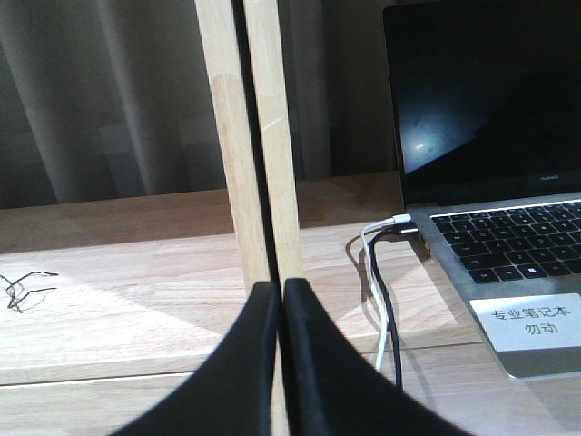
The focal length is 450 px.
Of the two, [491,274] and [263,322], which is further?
[491,274]

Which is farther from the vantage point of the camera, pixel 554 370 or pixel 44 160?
pixel 44 160

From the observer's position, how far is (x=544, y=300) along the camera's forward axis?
33.1 centimetres

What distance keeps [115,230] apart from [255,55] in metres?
0.36

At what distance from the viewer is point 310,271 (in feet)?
1.36

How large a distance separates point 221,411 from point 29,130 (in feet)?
2.28

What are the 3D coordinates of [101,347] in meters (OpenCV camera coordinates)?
(-0.138, 0.114, 0.352)

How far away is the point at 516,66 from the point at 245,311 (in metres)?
0.48

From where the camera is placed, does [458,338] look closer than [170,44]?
Yes

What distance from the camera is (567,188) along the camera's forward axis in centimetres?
47.8

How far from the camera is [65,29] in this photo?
59.7 cm

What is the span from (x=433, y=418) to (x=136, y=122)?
0.64 metres

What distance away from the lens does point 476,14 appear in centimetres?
47.0

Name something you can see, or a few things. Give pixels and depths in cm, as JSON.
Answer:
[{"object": "white label", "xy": [532, 322], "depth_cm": 31.3}]

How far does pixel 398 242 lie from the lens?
17.32 inches

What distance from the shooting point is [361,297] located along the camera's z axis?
37.0 centimetres

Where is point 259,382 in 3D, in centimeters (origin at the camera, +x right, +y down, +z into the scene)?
(-0.3, 2.9, 7.2)

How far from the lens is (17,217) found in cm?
60.6
